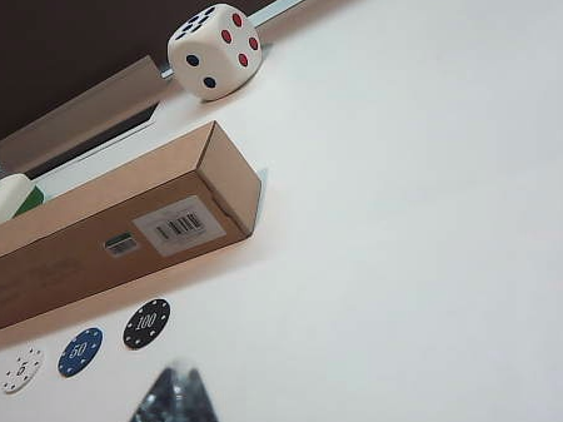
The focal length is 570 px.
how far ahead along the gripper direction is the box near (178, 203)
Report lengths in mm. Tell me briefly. About 256 mm, forward only.
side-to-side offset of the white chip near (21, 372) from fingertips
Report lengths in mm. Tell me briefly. 159 mm to the left, more or less.
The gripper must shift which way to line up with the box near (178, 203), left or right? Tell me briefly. I'd say left.
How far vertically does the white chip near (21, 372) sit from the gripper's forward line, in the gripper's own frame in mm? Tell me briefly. Go 296 mm down.
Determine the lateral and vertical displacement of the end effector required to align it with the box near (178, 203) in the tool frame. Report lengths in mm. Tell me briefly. Move 35 mm to the left and 159 mm down.
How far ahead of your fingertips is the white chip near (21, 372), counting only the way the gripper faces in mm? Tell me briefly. 220 mm in the pointing direction.
